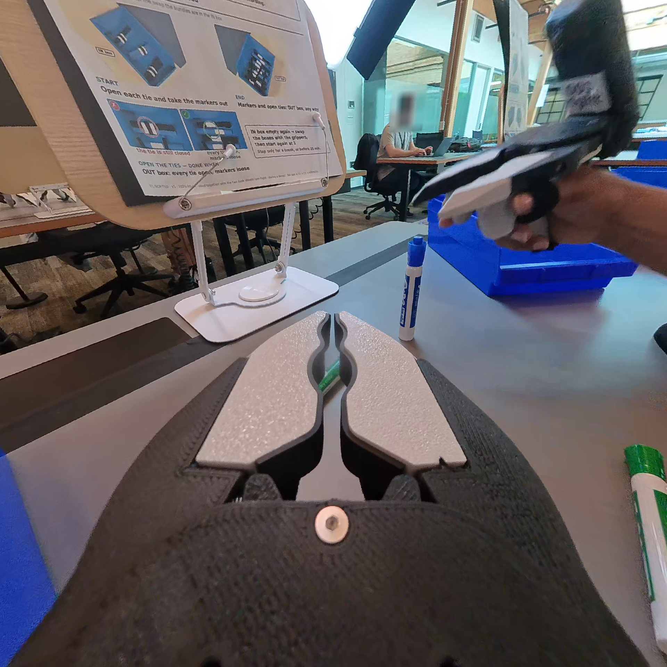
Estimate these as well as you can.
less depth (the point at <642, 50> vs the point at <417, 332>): the point at <417, 332>
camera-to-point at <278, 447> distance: 67 mm
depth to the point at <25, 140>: 1081 mm
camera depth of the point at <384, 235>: 726 mm
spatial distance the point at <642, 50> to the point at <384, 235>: 7730 mm
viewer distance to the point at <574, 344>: 323 mm
